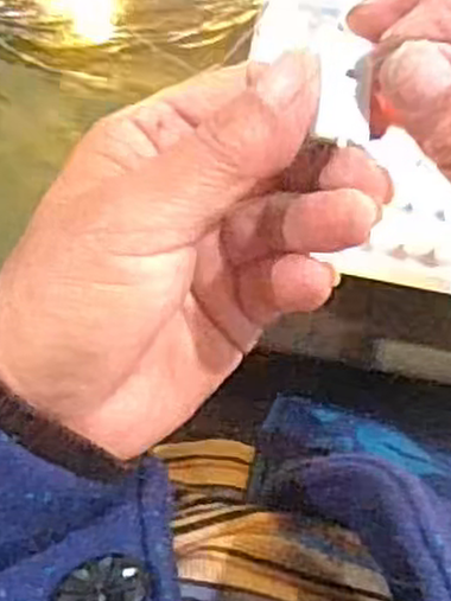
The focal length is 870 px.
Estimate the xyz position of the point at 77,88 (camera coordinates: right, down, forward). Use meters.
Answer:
(-0.057, -0.080, 0.339)

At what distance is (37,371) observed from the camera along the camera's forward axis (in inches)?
8.46

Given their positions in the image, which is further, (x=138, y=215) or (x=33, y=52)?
(x=33, y=52)

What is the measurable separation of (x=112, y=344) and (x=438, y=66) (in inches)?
4.06

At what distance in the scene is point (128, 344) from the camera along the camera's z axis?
22.0 cm

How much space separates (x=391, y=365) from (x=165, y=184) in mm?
165

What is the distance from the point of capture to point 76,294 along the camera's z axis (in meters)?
0.212

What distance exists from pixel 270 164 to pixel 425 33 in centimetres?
4.6

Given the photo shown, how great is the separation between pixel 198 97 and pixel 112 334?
7.3cm

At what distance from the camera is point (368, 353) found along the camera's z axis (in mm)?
348

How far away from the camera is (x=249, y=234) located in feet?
0.794

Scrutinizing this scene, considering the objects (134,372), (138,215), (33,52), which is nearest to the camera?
(138,215)

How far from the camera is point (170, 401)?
0.247 meters

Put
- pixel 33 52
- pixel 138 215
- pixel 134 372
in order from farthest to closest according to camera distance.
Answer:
1. pixel 33 52
2. pixel 134 372
3. pixel 138 215

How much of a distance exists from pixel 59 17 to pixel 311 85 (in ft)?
0.465

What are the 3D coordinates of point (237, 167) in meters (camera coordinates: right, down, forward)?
(0.003, -0.032, 0.215)

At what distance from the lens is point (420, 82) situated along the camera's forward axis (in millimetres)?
215

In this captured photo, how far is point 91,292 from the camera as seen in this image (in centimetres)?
21.1

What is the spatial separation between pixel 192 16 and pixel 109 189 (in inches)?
5.39

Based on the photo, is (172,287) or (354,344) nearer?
(172,287)

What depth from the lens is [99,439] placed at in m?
0.231

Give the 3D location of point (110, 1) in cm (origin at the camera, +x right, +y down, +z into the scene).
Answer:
(-4.2, -10.7, 32.2)
